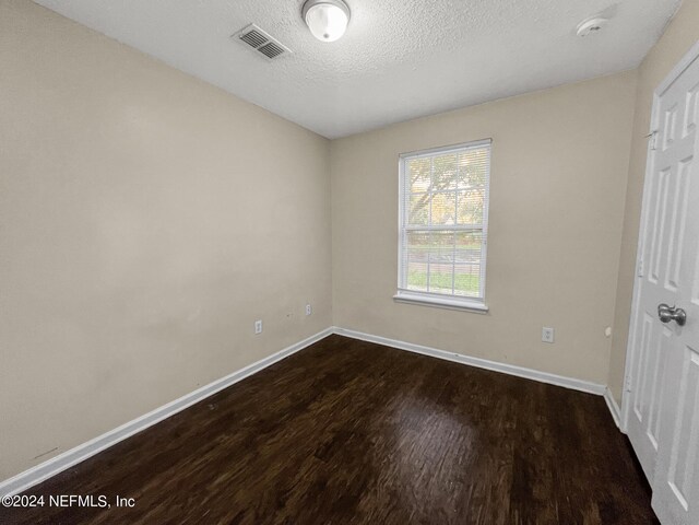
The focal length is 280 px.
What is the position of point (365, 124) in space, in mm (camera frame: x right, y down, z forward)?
(171, -1494, 2982)

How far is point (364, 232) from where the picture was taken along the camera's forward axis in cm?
332

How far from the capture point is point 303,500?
1359mm

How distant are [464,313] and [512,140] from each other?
64.4 inches

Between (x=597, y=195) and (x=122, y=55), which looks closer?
(x=122, y=55)

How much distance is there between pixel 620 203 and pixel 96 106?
3.57m

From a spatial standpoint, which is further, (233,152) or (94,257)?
(233,152)

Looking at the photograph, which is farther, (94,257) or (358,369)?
(358,369)

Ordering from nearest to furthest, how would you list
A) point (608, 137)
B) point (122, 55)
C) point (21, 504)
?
point (21, 504)
point (122, 55)
point (608, 137)

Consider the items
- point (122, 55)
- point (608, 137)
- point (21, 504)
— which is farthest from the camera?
point (608, 137)

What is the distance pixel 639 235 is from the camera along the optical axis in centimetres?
169

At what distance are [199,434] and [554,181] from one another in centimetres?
327

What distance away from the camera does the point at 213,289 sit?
2.29 m

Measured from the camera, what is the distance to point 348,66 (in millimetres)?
1954

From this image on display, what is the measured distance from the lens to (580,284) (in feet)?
7.34

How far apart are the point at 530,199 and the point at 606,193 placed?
49cm

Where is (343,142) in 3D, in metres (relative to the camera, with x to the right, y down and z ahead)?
(-0.07, -1.46, 3.36)

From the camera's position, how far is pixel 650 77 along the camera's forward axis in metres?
1.73

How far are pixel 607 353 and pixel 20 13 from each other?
4.25 m

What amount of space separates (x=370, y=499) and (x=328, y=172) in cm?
314

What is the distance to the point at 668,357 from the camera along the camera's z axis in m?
1.29

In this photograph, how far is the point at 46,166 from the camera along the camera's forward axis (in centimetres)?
146

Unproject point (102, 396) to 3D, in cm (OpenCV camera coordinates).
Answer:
(-153, 83, 170)
